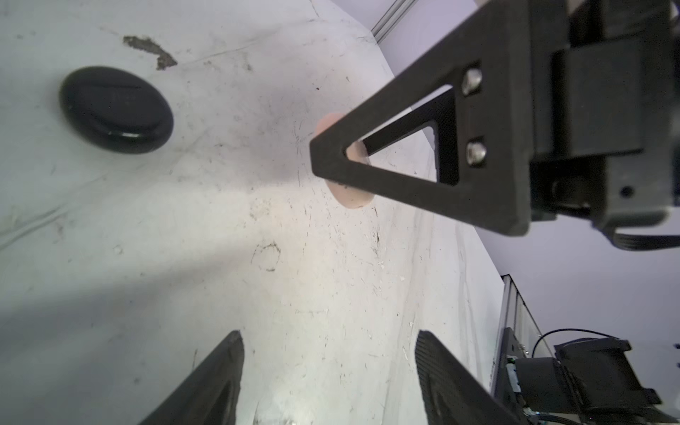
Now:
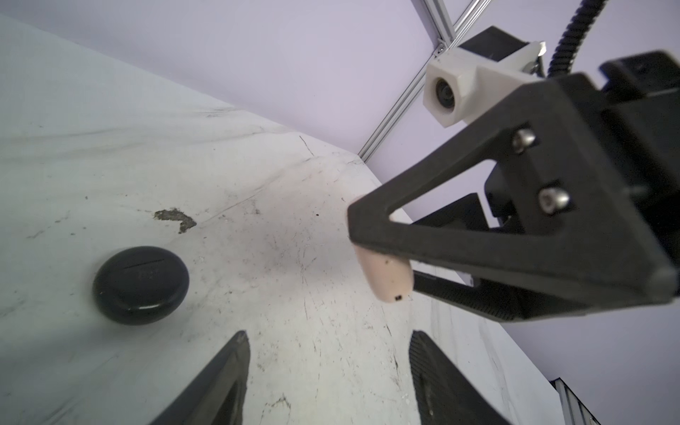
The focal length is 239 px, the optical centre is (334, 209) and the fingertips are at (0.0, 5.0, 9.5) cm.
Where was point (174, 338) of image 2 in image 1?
[163, 175]
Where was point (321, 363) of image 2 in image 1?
[310, 224]
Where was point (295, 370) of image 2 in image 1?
[286, 225]
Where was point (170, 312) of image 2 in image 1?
[155, 148]
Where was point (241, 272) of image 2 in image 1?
[232, 128]
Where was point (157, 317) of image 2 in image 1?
[142, 150]
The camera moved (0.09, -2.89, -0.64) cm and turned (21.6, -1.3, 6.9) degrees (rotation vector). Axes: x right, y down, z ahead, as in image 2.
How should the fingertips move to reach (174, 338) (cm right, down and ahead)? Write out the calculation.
Match in image 1: (163, 175)
Lens distortion: small, but non-square pixels can throw off triangulation
Depth by eye ≈ 15.5 cm
Right of the camera ≈ -10.4 cm
Down from the camera ≈ 7.9 cm
Offset = (right, down, depth) - fingertips = (-10.4, 7.9, 15.5) - (0.0, 5.0, 9.5) = (-10.4, 2.9, 6.0) cm
Between the fingers? no
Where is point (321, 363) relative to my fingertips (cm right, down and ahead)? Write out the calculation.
Match in image 1: (310, 224)
Lens distortion: small, but non-square pixels can throw off triangulation
Depth by eye ≈ 20.7 cm
Right of the camera ≈ -1.1 cm
Down from the camera ≈ 12.5 cm
Offset = (right, down, depth) - fingertips = (-1.1, 12.5, 20.7) - (0.0, 5.0, 9.5) = (-1.1, 7.5, 11.2) cm
Between the fingers? no
